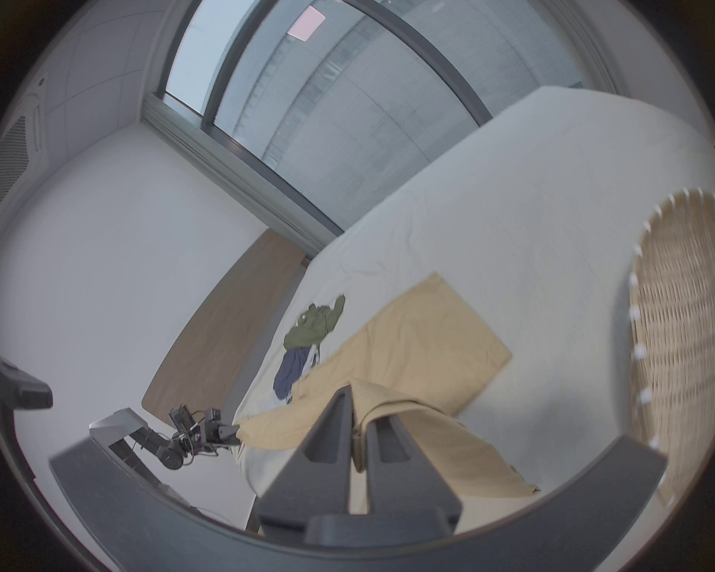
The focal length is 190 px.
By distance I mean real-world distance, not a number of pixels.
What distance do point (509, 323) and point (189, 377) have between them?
129.6 cm

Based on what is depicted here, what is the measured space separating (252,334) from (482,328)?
1192 mm

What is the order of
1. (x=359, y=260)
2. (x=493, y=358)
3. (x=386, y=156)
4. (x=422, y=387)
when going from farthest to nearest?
(x=386, y=156)
(x=359, y=260)
(x=422, y=387)
(x=493, y=358)

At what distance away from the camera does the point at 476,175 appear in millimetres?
483

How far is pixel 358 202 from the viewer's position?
59.83 inches

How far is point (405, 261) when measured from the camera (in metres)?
0.518

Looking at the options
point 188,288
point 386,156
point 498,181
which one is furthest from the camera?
point 386,156

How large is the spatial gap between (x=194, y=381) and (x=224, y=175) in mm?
1507

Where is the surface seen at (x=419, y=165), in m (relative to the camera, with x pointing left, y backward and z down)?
(-0.452, -1.189, -0.868)

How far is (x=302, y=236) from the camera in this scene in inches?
61.65

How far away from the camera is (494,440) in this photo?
149 mm

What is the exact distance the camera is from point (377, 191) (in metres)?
1.414

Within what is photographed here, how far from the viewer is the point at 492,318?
24.4 cm

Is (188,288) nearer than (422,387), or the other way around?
(422,387)

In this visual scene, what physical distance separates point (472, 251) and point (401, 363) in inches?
10.16

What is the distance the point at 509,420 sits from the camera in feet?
0.495

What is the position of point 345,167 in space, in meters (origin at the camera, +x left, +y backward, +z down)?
(0.087, -1.337, -0.921)

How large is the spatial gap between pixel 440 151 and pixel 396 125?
1.145ft

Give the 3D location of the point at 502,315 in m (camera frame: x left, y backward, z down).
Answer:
(-0.209, -0.233, 0.040)

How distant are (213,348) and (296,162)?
4.789ft

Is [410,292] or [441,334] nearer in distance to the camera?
[441,334]

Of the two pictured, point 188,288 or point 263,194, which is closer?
point 188,288

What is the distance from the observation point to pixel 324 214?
1.644m
